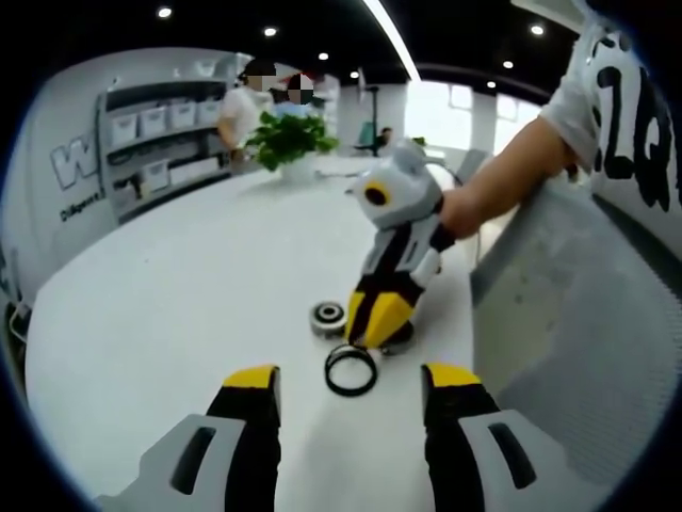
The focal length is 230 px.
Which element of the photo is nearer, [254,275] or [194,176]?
[254,275]

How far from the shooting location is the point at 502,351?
8.13 inches

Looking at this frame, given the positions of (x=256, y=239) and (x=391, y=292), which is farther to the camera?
(x=256, y=239)

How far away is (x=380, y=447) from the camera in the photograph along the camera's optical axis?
4.91 inches

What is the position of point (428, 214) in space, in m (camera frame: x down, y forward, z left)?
(-0.046, 0.208, -0.078)

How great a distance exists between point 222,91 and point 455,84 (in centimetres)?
429.3

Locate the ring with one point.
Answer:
(351, 369)

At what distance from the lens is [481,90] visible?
10.089 ft

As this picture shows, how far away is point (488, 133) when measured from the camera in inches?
132.92

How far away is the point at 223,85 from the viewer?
1.631 m

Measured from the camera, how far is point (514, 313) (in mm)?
219

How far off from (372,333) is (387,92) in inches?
199.51

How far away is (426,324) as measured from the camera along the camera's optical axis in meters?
0.235

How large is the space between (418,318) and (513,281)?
0.144m

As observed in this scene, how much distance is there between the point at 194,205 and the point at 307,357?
805 millimetres

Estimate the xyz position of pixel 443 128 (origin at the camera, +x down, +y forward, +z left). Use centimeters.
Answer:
(-265.0, 365.4, -189.2)

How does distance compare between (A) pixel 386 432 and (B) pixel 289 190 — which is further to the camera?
(B) pixel 289 190

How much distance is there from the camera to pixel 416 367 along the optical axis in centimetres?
18.8
